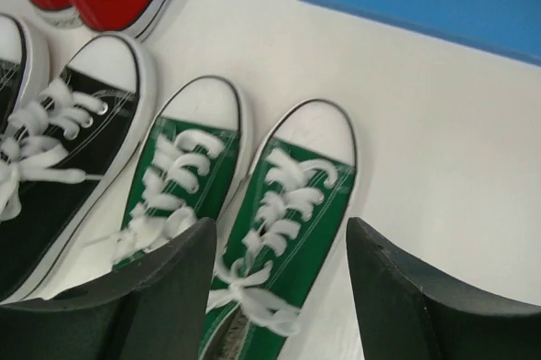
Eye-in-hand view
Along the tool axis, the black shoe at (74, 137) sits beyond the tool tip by 13.3 centimeters.
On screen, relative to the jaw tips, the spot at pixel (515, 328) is lower.
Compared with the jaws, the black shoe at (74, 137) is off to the left.
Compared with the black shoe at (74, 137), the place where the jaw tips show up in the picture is lower.
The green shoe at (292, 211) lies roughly 11.2 centimeters from the fingertips.
